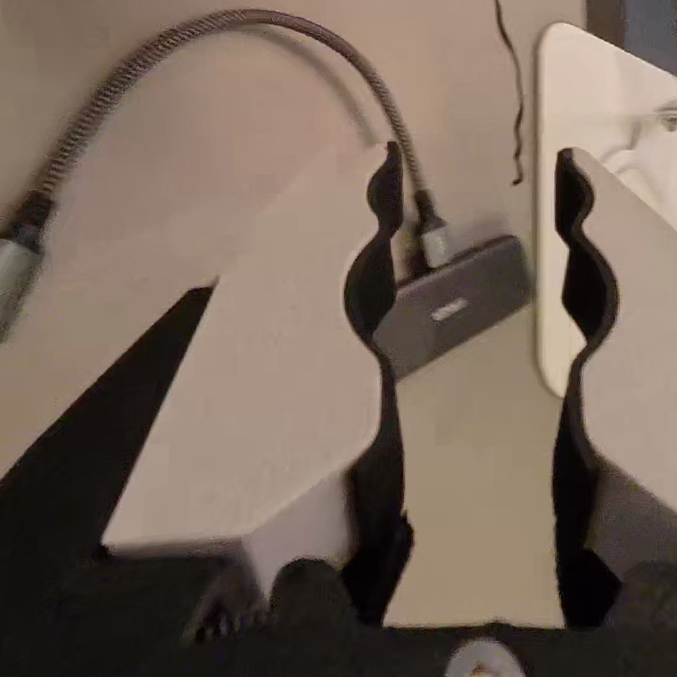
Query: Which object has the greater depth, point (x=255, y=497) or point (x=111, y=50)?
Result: Point (x=111, y=50) lies farther out.
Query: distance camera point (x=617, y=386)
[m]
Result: Close to 0.076 m.
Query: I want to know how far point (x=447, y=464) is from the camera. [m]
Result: Roughly 0.328 m from the viewpoint.
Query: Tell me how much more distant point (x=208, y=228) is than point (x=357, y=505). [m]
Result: 0.191 m farther.
